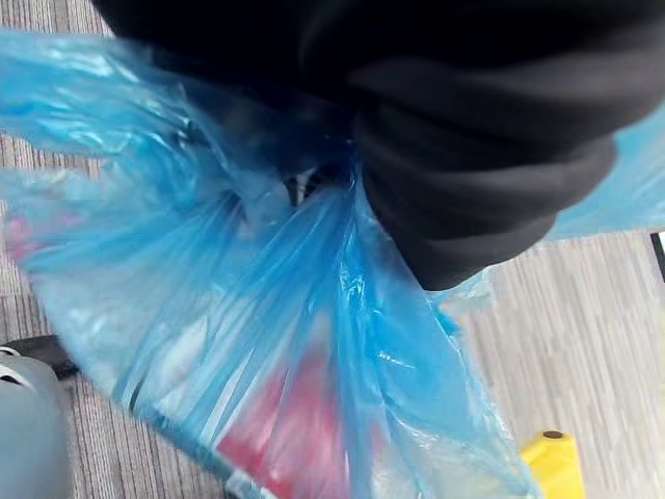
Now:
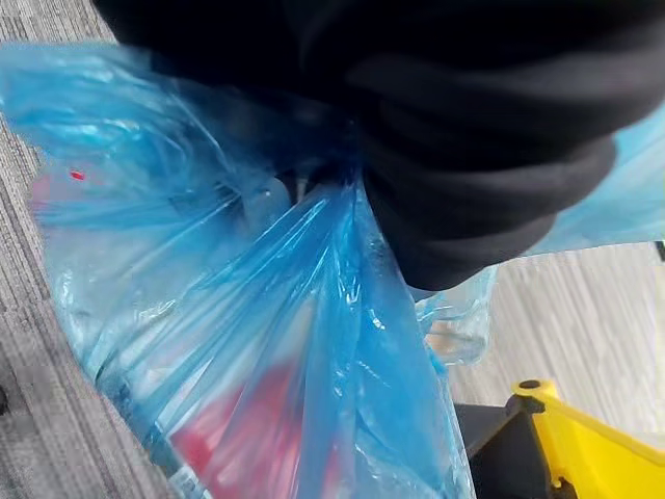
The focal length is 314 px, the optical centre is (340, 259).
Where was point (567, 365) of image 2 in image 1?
[581, 445]
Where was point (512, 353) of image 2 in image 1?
[528, 420]
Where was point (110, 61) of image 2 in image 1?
moved
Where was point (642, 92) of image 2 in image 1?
on the gripper
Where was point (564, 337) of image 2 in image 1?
[582, 415]
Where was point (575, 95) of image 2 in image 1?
on the gripper
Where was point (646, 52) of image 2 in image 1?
on the gripper
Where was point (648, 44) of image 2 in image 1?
on the gripper
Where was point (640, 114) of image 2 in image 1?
on the gripper
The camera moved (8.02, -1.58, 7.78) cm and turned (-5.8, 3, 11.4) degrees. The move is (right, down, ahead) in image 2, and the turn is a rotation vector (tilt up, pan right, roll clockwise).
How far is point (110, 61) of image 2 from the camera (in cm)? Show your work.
Match in image 1: it moved, so can't triangulate
Depth by eye ~ 10.9 cm
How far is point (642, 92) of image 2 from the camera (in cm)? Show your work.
Match in image 1: it moves with the camera, so can't triangulate
Depth by eye ~ 4.8 cm
